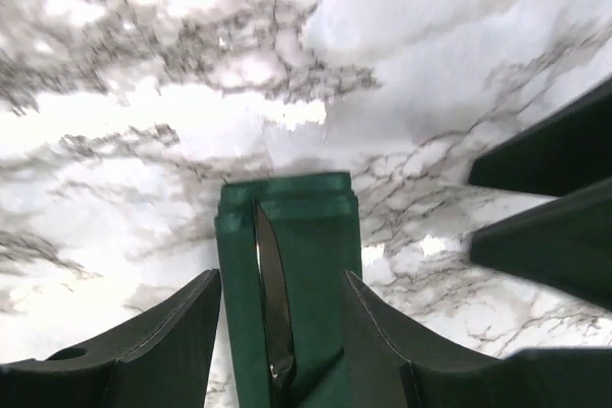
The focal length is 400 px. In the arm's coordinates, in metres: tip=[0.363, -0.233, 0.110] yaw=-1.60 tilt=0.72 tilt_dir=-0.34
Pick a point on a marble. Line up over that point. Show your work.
Marble: at (125, 98)
Going straight down, the gripper lands at: (250, 239)
Offset right in the image ≈ -0.061 m
Offset up in the image ≈ 0.075 m
Image right, in the arm's axes = (cos(yaw), sin(yaw)) = (cos(-1.60), sin(-1.60)) = (-0.029, -1.000)
Image up, in the arm's axes = (-sin(yaw), cos(yaw)) = (1.000, -0.029)
Move = offset right × image right + offset up × image up = -0.061 × (-0.029, -1.000) + 0.075 × (1.000, -0.029) = (0.077, 0.059) m
New position = tip + move = (0.363, -0.233) + (0.077, 0.059) = (0.440, -0.174) m
Distance to move = √(0.077² + 0.059²) = 0.097 m
Lined up before the move (within 0.02 m)? 0.097 ≥ 0.02, so no
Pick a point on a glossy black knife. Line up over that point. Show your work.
Glossy black knife: at (280, 352)
Going straight down, the gripper lands at: (250, 239)
Offset right in the image ≈ 0.018 m
Offset up in the image ≈ -0.073 m
Image right, in the arm's axes = (cos(yaw), sin(yaw)) = (cos(-1.60), sin(-1.60)) = (-0.029, -1.000)
Image up, in the arm's axes = (-sin(yaw), cos(yaw)) = (1.000, -0.029)
Move = offset right × image right + offset up × image up = 0.018 × (-0.029, -1.000) + (-0.073) × (1.000, -0.029) = (-0.074, -0.016) m
New position = tip + move = (0.363, -0.233) + (-0.074, -0.016) = (0.289, -0.249) m
Distance to move = √((-0.074)² + (-0.016)²) = 0.076 m
Lined up before the move (within 0.02 m)? 0.076 ≥ 0.02, so no
